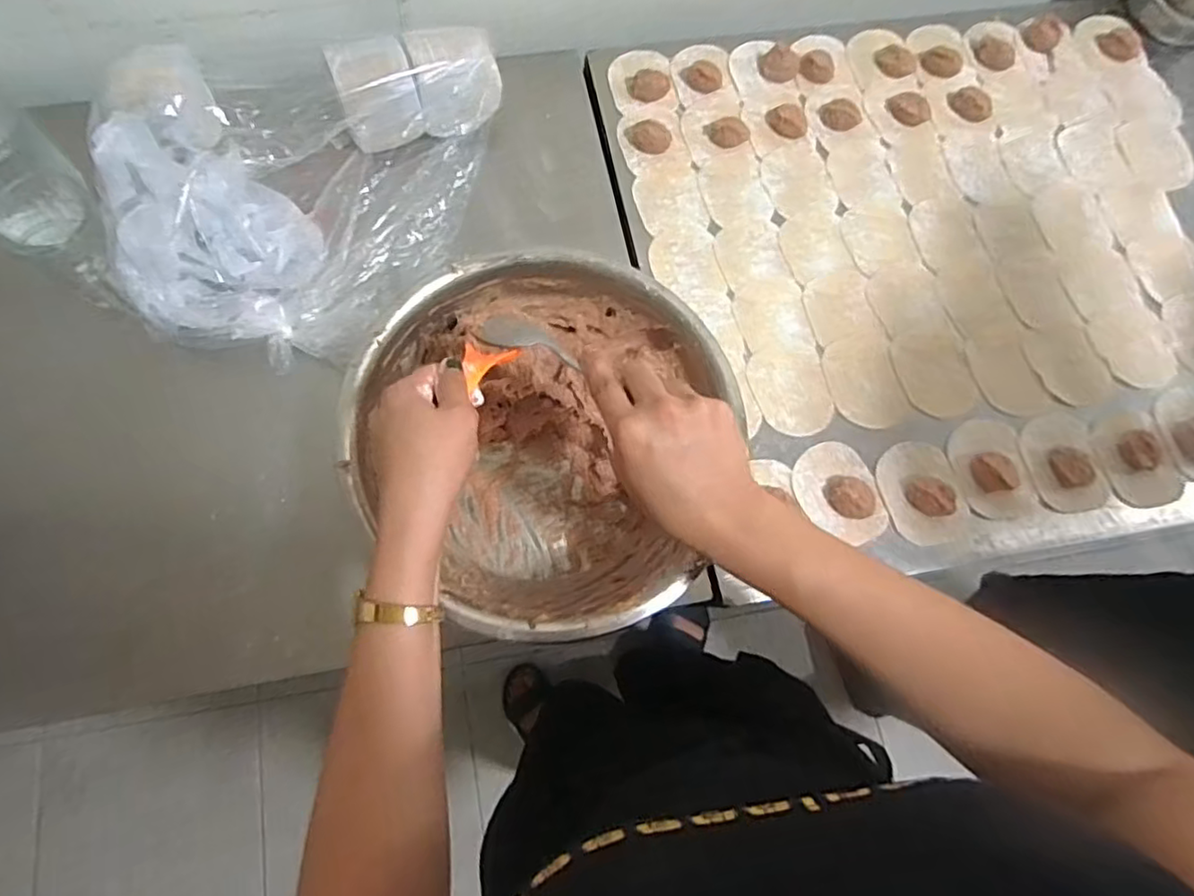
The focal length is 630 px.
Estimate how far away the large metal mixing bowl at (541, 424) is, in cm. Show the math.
Edge pixels: (340, 426), (744, 426)
Actual size ≈ 32.8 cm
Apparent size = 744 − 340 = 404 px
Distance from the camera = focal length × actual size ÷ apparent size = 630 × 32.8 ÷ 404 = 51.1 cm
